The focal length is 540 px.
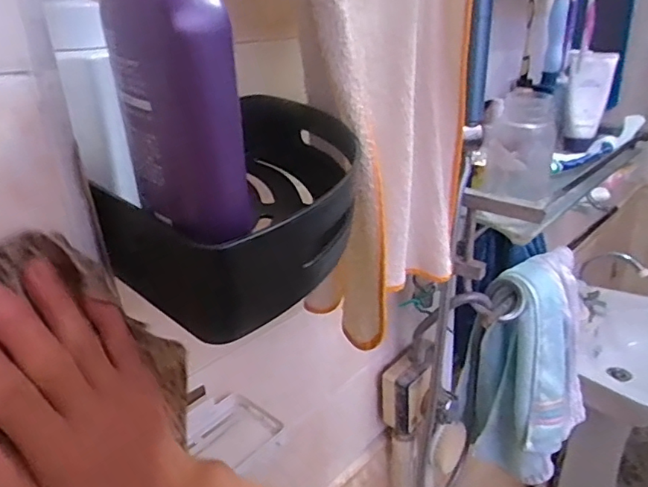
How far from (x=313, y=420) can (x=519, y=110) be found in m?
0.48

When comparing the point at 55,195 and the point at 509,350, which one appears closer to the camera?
the point at 55,195

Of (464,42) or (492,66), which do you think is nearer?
(464,42)

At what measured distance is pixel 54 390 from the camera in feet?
0.83

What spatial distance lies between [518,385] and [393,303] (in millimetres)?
224

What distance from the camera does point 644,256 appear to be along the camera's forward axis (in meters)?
1.81

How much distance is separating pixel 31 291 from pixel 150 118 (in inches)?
4.11

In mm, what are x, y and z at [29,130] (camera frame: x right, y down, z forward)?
(-138, -53, 252)

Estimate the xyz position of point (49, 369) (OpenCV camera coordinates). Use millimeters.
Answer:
(-130, 59, 253)

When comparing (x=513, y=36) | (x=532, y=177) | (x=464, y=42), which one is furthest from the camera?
(x=513, y=36)

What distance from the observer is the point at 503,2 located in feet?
2.40

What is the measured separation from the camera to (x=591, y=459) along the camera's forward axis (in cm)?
146.5

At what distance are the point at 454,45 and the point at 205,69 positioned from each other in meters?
0.34

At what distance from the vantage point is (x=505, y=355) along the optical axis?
2.628 feet

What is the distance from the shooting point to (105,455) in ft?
0.89

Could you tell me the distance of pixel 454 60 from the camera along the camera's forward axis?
1.640 feet

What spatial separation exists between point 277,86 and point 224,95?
1.080ft

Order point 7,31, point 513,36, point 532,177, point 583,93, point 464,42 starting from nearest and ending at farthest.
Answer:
point 7,31
point 464,42
point 532,177
point 513,36
point 583,93

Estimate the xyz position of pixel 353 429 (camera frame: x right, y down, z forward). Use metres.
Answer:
(0.044, 0.276, 0.794)

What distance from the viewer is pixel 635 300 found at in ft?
4.90

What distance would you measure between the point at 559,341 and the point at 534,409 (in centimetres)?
10.5

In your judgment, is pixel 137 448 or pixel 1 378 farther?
pixel 137 448

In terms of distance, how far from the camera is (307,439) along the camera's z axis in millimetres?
702
